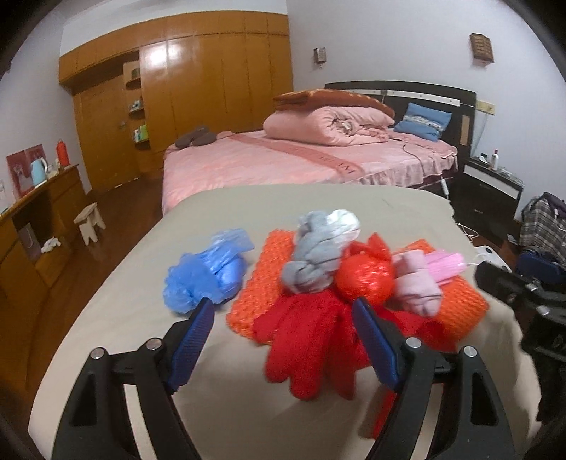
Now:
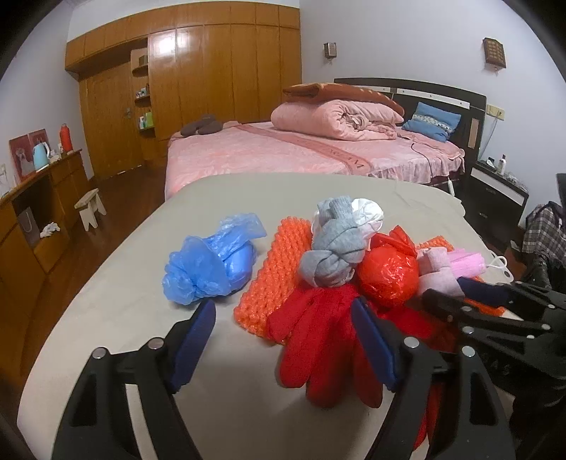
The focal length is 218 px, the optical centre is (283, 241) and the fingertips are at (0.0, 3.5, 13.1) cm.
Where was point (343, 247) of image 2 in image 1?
[318, 257]
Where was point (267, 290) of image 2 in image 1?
[255, 297]
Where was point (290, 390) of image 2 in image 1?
[276, 385]
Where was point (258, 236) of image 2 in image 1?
[247, 249]
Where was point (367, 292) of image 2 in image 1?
[342, 296]
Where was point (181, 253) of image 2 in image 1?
[178, 267]
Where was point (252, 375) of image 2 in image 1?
[242, 373]
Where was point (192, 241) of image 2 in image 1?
[188, 256]
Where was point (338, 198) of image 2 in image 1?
[314, 213]
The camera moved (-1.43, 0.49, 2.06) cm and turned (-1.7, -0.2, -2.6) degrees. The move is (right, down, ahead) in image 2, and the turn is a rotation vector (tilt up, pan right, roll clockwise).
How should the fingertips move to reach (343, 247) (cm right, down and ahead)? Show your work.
In image 1: (318, 257)
Lens distortion: small
Corrected for the turn = (318, 257) rotated by (1.7, 0.2, 2.6) degrees = (318, 252)
Parallax in x = 318 - 343 = -25 px
Pixels from centre = 318 - 283 = 35 px
Depth = (focal length * move right - pixels from centre * move ahead) / parallax = (218 * (-1.43) - 35 * 2.06) / (-25) = (-311.74 - 72.1) / (-25) = -383.84 / (-25) = 15.4 cm
Right of the camera ≈ 4.4 cm
Down from the camera ≈ 0.5 cm
Offset = (right, down, depth) - fingertips = (4.4, 0.5, 15.4) - (0.0, 3.5, 13.1) = (4.4, -3.0, 2.3) cm
Would the fingertips close on that exact spot? no
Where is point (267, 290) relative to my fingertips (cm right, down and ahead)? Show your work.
In image 1: (255, 297)
Lens distortion: too large to triangulate
Depth ≈ 17.3 cm
Right of the camera = (x - centre x) * depth / focal length = (267 - 283) * 17.3 / 218 = -1.3 cm
Down from the camera = (y - centre y) * depth / focal length = (290 - 241) * 17.3 / 218 = 3.9 cm
Offset = (right, down, depth) - fingertips = (-1.3, 3.9, 17.3) - (0.0, 3.5, 13.1) = (-1.3, 0.4, 4.2) cm
Would the fingertips close on that exact spot? no
